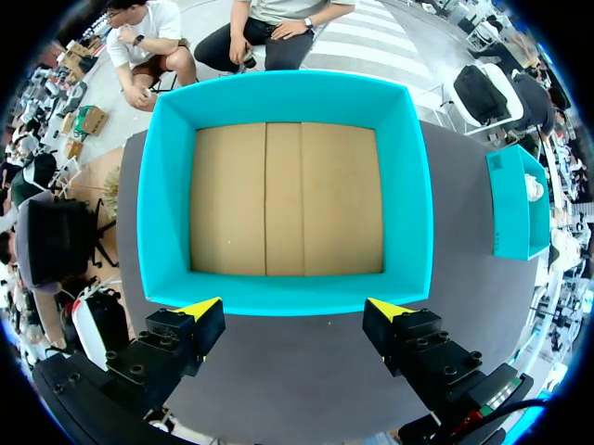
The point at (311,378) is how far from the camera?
Roughly 33.9 centimetres.
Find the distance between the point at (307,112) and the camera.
Roughly 29.6 centimetres.
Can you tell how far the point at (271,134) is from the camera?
Roughly 33.0 centimetres.
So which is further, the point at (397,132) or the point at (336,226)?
The point at (336,226).
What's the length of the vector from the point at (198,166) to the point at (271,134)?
Roughly 15.1 centimetres.
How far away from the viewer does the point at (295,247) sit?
Roughly 33.1 centimetres.
